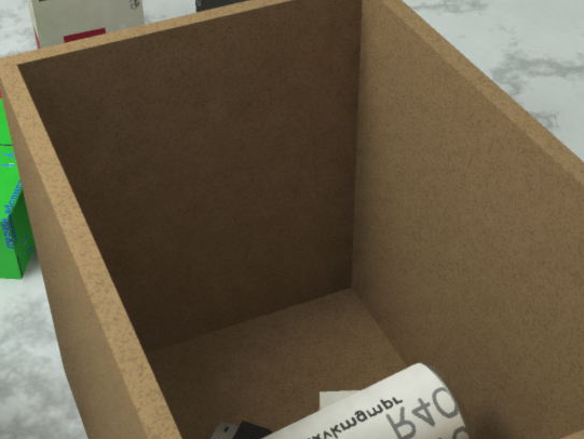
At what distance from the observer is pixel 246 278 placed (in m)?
0.621

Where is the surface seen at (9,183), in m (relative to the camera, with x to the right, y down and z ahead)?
(-0.190, -0.024, 0.674)

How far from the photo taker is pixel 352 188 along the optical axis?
2.009ft

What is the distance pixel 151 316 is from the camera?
0.607 metres

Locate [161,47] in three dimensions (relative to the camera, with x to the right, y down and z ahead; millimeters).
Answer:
(-64, -85, 498)

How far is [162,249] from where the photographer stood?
1.897 feet

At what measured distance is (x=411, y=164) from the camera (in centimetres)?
53.2

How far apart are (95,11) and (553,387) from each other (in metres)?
0.480

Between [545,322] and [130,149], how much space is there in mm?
225

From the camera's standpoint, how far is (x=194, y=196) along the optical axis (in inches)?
22.23

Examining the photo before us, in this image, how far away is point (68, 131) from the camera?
19.88 inches

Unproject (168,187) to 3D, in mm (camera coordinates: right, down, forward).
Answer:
(-67, -17, 553)

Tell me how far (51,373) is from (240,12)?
0.256 m

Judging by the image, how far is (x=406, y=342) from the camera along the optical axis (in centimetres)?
60.5

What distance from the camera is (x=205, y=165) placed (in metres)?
0.555
